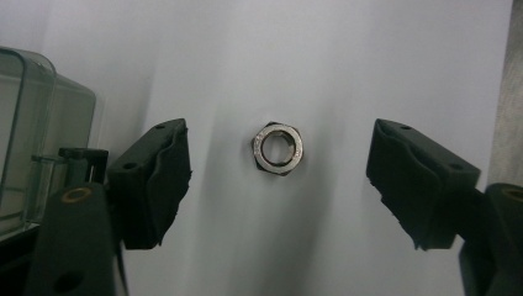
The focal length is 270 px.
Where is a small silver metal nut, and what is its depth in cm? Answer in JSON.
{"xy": [275, 130], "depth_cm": 11.4}
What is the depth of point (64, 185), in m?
0.087
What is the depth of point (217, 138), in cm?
11.9
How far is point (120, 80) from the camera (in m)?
0.116
